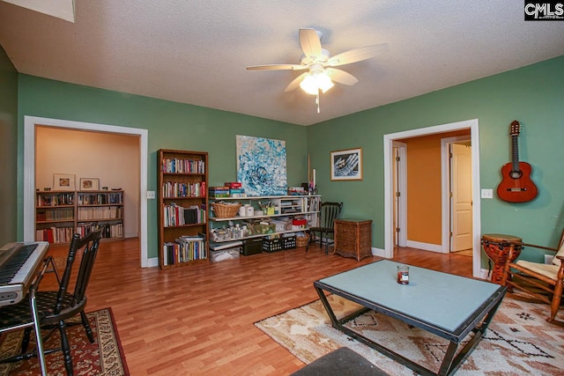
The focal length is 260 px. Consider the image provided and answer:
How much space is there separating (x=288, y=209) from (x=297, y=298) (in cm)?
248

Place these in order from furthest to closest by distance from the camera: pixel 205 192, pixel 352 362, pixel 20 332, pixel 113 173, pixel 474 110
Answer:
pixel 113 173
pixel 205 192
pixel 474 110
pixel 20 332
pixel 352 362

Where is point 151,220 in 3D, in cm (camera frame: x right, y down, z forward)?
(-197, 49, 398)

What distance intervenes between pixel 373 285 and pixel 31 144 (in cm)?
407

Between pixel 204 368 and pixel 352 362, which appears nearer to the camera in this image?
pixel 352 362

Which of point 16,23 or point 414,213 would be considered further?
point 414,213

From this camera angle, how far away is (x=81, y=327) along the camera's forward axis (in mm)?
2182

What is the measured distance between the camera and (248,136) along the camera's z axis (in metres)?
4.93

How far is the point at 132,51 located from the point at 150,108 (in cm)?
143

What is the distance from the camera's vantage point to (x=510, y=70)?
122 inches

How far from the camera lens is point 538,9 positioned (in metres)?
2.10

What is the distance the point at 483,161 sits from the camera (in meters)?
3.33

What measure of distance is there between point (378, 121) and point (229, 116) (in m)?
2.59

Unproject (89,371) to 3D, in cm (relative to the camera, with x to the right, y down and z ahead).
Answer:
(-121, 115, 166)

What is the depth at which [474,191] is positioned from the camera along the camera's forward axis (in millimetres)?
3418

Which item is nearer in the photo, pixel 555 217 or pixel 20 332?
pixel 20 332

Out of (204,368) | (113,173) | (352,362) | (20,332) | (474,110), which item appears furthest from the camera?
(113,173)

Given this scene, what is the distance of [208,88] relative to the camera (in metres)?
3.59

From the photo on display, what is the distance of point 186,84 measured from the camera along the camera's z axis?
11.4 ft

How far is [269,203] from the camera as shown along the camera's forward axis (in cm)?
500

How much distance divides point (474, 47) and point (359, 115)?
2.24 metres

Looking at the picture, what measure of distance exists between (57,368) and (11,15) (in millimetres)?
2617

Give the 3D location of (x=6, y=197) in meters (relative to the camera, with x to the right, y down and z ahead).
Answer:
(-2.79, 0.10, 2.67)
